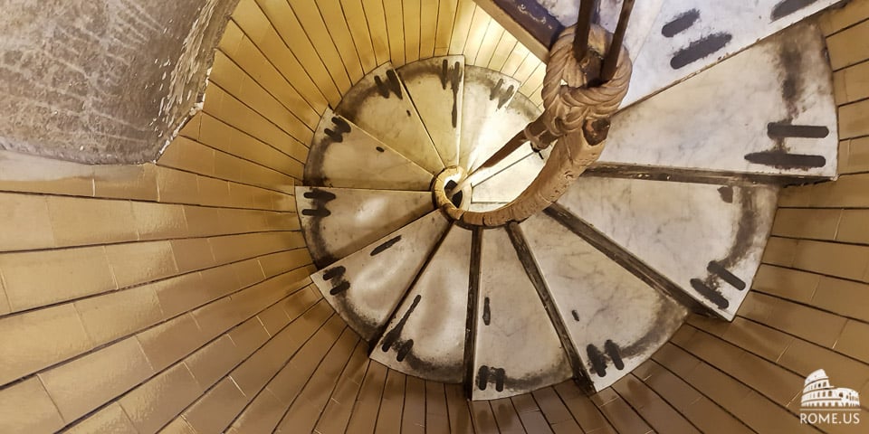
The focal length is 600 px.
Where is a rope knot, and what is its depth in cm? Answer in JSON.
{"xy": [577, 89], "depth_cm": 95.3}
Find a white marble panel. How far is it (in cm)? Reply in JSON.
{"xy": [737, 114], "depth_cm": 133.4}
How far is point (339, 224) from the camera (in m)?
1.867
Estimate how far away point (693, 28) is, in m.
1.211
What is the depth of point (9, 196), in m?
0.733
